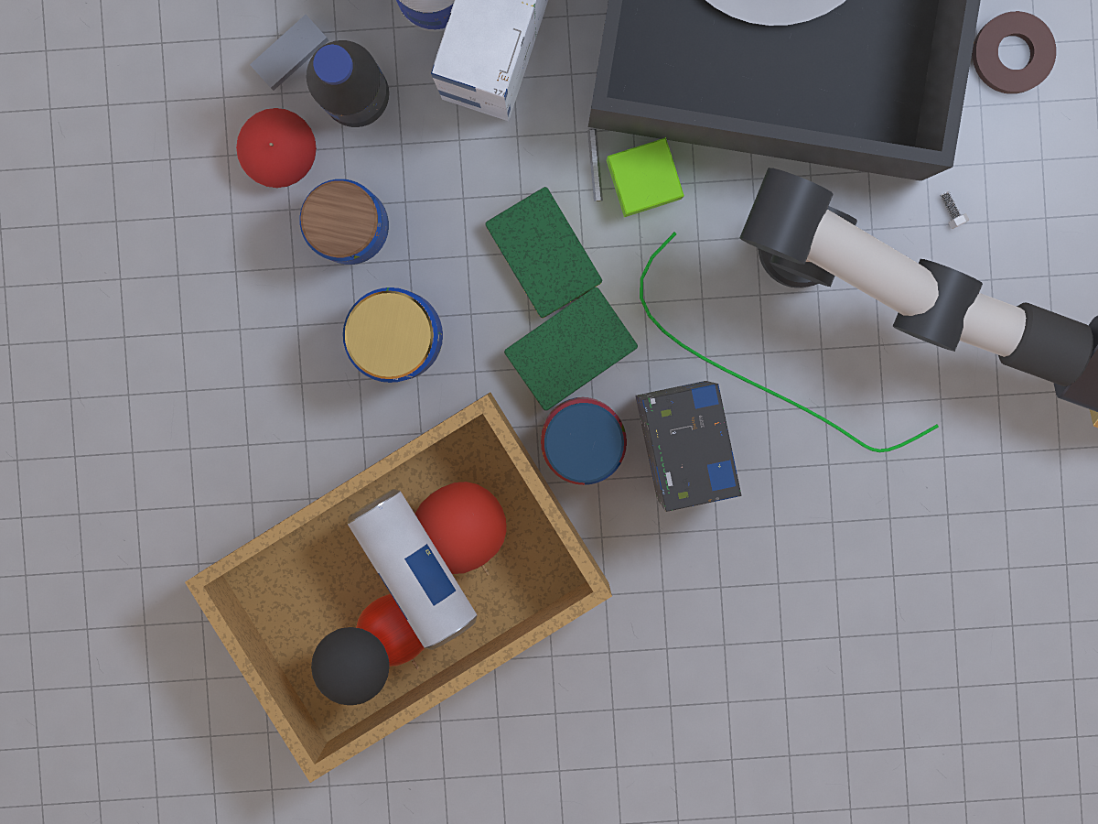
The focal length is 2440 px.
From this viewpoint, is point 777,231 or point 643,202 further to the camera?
point 643,202

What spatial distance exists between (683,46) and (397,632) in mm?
574

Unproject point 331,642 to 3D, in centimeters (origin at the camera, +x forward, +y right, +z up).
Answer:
(206.9, -18.5, -19.5)

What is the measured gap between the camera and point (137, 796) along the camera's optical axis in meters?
2.179

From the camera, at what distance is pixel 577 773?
7.148ft

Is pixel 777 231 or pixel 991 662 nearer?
pixel 777 231

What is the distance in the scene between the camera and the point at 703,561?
217.3 centimetres

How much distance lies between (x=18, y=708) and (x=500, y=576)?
0.447 m

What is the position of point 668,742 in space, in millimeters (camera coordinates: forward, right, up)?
(2178, 107, -295)

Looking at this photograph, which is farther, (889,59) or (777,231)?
(889,59)

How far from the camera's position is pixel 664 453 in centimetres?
200.4

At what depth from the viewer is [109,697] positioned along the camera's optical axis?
2.177 meters

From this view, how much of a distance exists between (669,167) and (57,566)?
64.9 centimetres

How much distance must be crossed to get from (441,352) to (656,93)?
29.8 centimetres

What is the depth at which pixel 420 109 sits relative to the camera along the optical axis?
2162mm

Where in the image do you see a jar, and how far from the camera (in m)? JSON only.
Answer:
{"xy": [583, 440], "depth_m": 2.064}

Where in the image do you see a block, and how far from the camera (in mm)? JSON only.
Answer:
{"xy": [644, 177], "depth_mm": 2111}

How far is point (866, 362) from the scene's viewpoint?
2.168 m

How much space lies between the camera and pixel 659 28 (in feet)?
7.077
